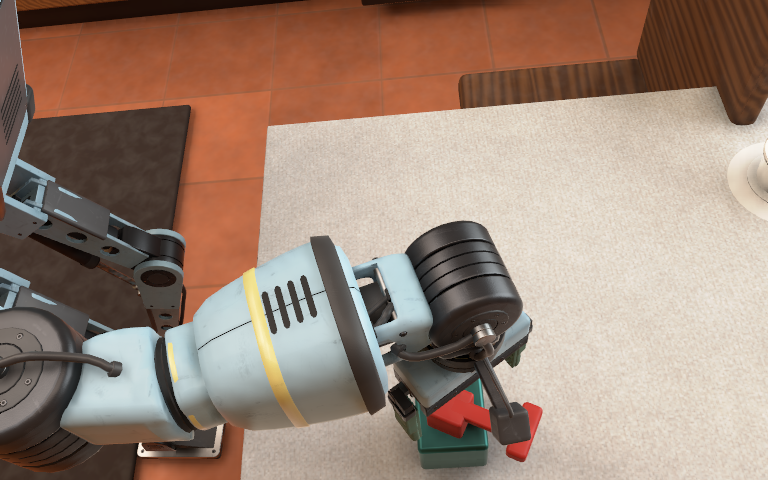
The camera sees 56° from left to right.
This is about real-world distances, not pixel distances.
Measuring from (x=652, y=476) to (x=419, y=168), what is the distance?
0.535 meters

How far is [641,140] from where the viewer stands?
3.564 feet

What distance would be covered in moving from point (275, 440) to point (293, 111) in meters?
1.473

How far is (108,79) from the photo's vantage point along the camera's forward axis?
236.4cm

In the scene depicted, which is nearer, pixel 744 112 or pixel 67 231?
pixel 744 112

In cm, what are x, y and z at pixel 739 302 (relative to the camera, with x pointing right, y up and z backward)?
(46.2, -8.1, -93.0)

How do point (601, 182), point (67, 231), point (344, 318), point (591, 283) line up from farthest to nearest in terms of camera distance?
point (67, 231) → point (601, 182) → point (591, 283) → point (344, 318)

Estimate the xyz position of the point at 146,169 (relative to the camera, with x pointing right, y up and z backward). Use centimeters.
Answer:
(-69.8, 20.7, -210.5)

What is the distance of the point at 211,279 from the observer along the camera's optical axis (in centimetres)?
190.8

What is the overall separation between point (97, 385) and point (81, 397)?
0.039ft

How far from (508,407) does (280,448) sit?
45.3 centimetres

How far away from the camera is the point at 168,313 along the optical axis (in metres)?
1.557

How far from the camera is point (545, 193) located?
1051 mm

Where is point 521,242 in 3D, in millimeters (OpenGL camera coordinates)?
(194, -4, -1010)

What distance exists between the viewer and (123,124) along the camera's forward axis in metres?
2.212

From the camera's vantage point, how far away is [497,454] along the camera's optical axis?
2.807 ft

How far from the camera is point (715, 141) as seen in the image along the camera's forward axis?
3.517 ft

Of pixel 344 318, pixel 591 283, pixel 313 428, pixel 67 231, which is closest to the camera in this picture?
pixel 344 318

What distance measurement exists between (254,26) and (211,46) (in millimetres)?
162

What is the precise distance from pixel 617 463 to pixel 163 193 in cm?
156.3

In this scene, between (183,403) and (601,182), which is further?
(601,182)

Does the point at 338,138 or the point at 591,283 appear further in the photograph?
the point at 338,138

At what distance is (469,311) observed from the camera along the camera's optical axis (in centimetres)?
46.7
